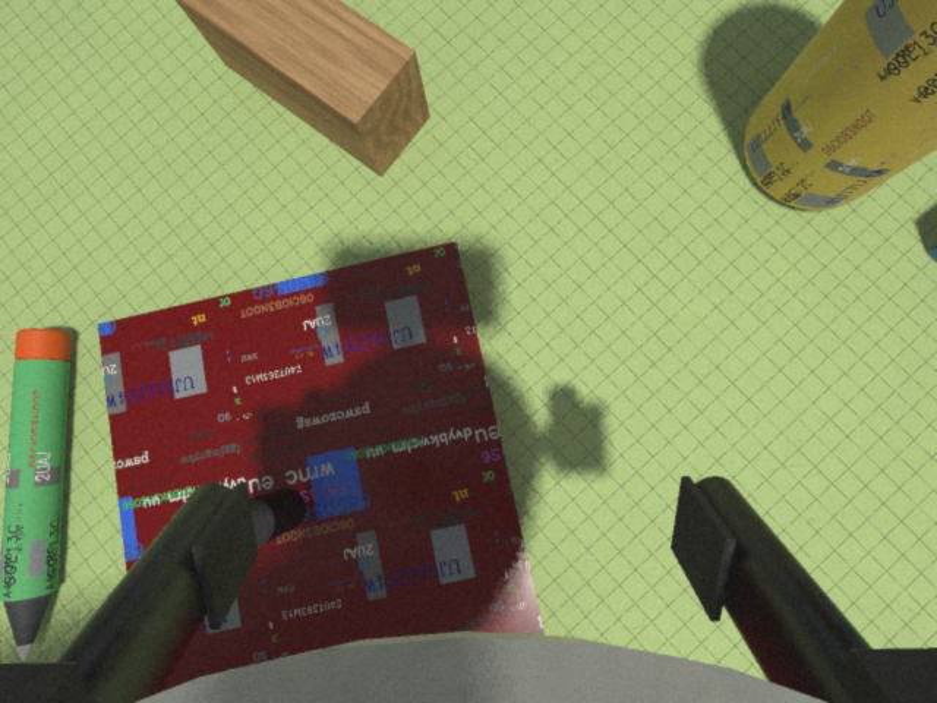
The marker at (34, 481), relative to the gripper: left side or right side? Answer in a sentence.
In the photo, the marker at (34, 481) is found to the left of the gripper.
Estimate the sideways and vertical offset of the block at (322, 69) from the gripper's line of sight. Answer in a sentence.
Pointing the fingers straight at the block at (322, 69) calls for a shift of 4.9 cm left and 9.4 cm up.
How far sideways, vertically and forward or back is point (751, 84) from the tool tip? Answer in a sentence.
The TCP reaches point (751, 84) after a tool-frame translation of 11.9 cm right, 9.4 cm up and 15.5 cm forward.
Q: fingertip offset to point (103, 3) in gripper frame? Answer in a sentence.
Getting the fingertips onto point (103, 3) requires moving 16.3 cm left, 13.2 cm up and 19.7 cm forward.
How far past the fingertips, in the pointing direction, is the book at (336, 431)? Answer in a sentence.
The remaining forward travel before the fingers are even with the book at (336, 431) is 9.3 cm.
